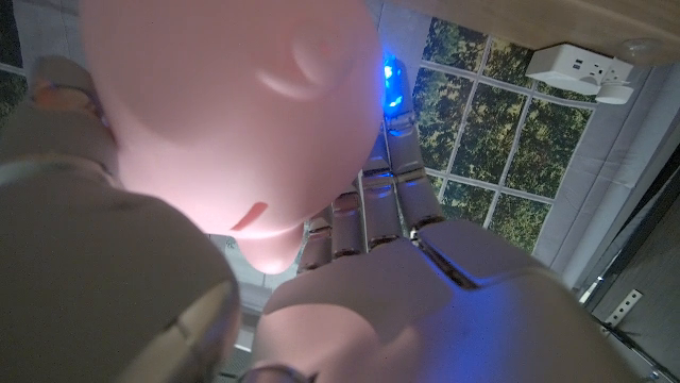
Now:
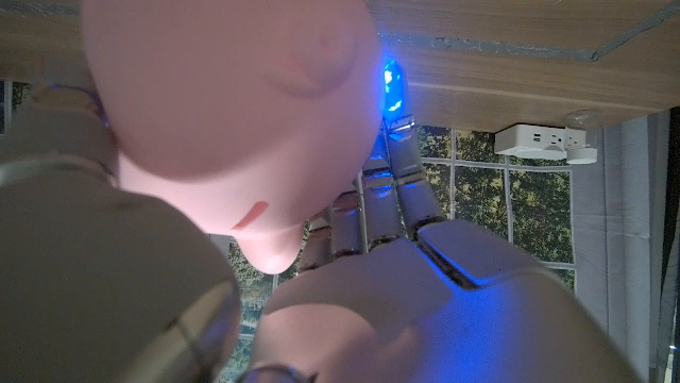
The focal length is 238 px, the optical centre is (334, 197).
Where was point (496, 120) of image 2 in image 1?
[542, 34]
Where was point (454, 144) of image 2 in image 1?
[485, 56]
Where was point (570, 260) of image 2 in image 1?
[552, 195]
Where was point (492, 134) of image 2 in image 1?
[531, 51]
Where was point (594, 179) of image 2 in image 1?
[613, 122]
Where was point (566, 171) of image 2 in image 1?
[590, 109]
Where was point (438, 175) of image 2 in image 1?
[457, 89]
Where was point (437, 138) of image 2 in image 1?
[469, 45]
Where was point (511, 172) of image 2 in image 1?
[533, 101]
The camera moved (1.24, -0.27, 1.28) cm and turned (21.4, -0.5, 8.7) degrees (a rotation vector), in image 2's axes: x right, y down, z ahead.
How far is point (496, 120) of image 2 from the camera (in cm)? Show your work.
In image 1: (542, 34)
Lens distortion: small, but non-square pixels can throw off triangulation
Depth by eye: about 49.5 cm
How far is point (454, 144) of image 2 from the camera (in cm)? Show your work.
In image 1: (485, 56)
Lens distortion: small, but non-square pixels can throw off triangulation
Depth by eye: about 57.0 cm
